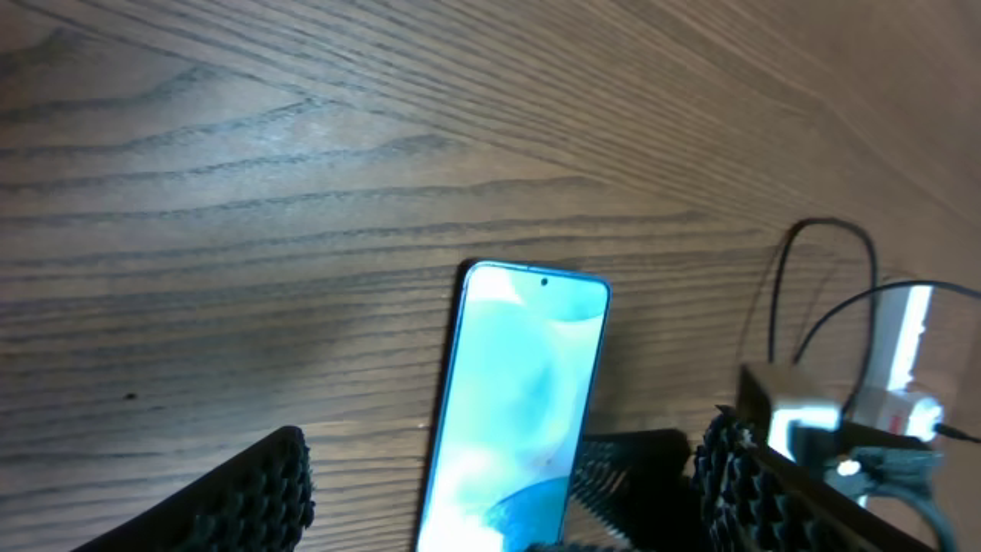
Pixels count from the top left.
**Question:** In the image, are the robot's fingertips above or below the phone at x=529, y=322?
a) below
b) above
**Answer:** a

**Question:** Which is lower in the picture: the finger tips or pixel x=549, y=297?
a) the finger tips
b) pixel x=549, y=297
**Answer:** a

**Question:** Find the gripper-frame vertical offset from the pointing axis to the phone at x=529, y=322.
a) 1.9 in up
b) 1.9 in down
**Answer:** b

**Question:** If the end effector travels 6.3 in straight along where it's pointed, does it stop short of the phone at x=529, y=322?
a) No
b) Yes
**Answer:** a

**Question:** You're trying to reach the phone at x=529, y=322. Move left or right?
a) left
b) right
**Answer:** b

